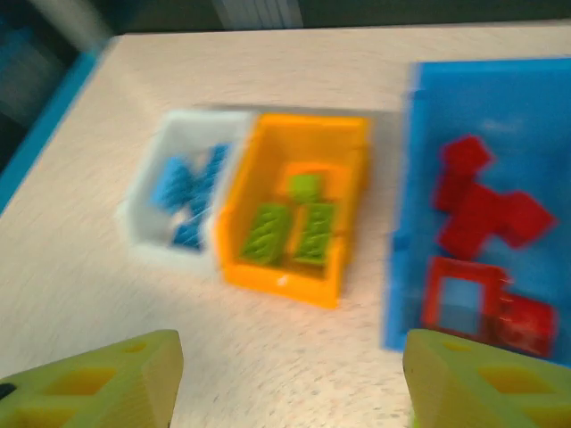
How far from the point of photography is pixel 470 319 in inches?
12.06

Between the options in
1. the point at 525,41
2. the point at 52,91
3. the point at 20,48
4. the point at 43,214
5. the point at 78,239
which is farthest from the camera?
the point at 52,91

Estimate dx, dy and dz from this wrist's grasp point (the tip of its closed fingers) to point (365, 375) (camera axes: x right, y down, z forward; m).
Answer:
(0.070, 0.109, 0.221)

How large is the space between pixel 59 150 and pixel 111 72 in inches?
6.79

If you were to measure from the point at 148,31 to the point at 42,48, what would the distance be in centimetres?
19.2

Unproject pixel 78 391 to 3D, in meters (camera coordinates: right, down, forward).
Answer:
(-0.043, 0.036, 0.071)

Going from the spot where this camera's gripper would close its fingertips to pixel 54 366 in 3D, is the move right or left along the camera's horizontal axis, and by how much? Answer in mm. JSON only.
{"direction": "left", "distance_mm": 48}

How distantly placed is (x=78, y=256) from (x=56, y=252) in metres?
0.040

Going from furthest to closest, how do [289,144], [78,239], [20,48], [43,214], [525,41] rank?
[20,48] → [43,214] → [78,239] → [525,41] → [289,144]

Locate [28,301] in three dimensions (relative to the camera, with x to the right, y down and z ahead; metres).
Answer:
(-0.341, 0.111, 0.455)

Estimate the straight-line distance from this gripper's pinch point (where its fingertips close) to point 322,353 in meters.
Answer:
0.259

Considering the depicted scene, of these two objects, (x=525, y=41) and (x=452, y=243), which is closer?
(x=452, y=243)

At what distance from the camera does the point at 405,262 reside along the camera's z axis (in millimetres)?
238

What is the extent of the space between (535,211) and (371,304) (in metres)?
0.166

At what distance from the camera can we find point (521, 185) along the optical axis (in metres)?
0.344

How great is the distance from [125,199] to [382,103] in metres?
0.325

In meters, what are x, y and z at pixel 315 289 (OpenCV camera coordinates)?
(0.026, 0.065, 0.319)

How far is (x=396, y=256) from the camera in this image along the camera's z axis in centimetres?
24.0

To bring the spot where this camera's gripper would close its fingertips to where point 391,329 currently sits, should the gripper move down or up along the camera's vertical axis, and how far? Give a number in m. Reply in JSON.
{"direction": "down", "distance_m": 0.047}

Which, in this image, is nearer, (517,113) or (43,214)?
(517,113)

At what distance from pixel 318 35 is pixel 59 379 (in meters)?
0.556

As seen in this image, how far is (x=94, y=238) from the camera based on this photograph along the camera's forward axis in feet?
1.544

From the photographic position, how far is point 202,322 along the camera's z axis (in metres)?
0.378

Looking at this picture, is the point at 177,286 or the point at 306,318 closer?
the point at 306,318

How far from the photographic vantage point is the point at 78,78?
2.197 feet

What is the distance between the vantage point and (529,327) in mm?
277

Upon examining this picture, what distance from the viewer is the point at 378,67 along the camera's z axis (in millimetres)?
464
